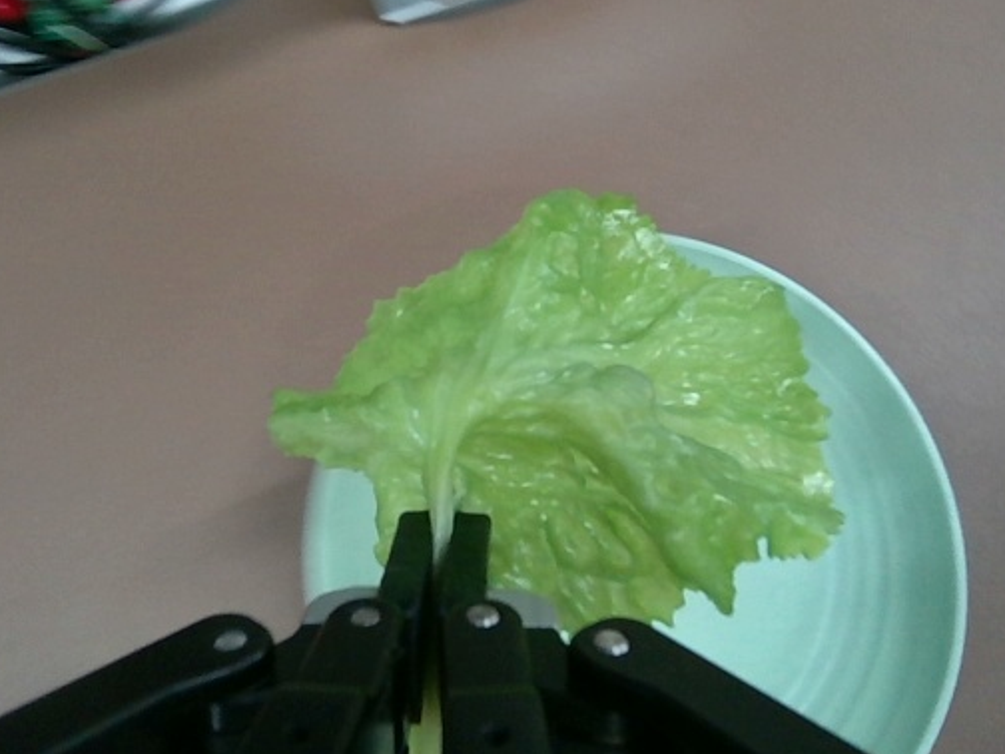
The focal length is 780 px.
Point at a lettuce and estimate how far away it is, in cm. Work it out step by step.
Pixel: (593, 391)
Endpoints: (461, 261), (681, 600)
Apparent size = √((681 - 461)² + (600 - 261)²) = 404 px
Physical size ≈ 8.9 cm
Distance = focal length × physical size / apparent size = 780 × 8.9 / 404 = 17.2 cm
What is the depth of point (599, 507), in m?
0.16
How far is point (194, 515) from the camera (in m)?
0.27
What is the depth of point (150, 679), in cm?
10.2
